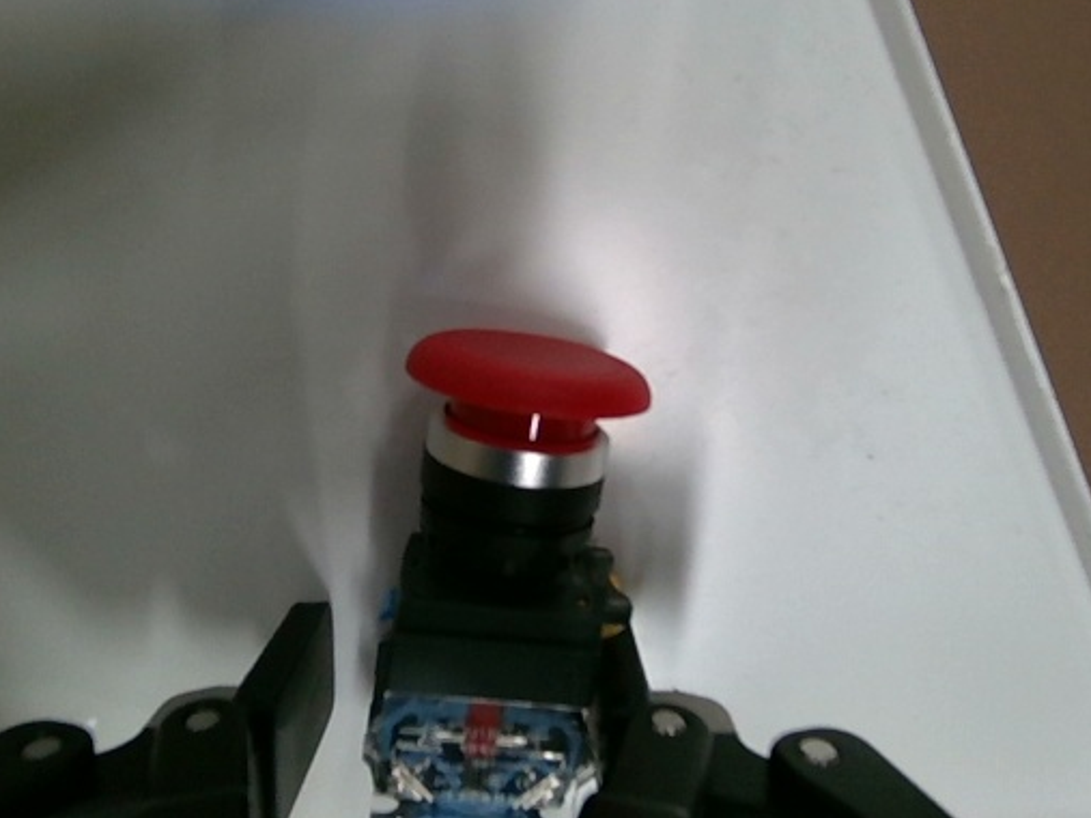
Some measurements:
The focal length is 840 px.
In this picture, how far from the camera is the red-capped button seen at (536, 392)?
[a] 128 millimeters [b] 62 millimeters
[a]
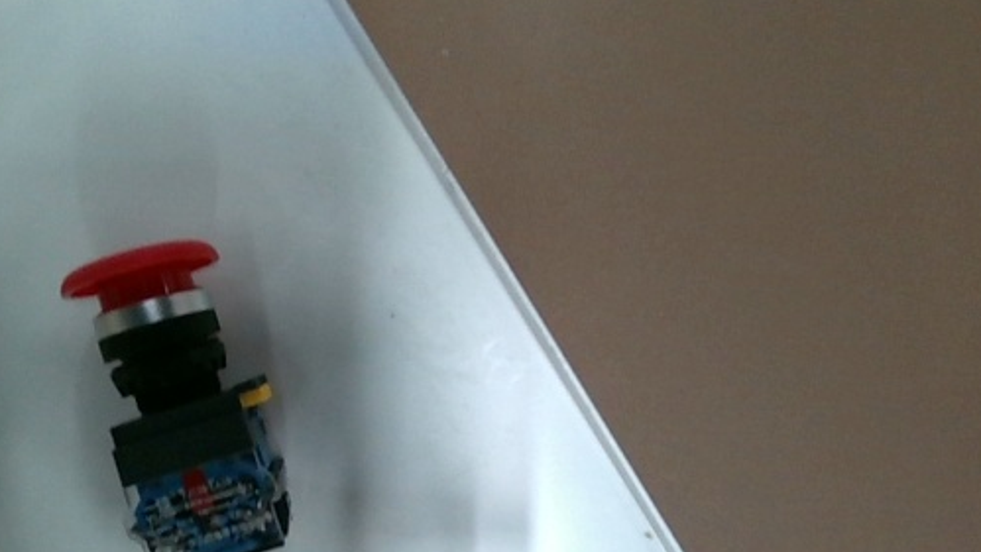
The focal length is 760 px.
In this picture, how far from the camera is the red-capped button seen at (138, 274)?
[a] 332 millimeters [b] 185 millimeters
[b]
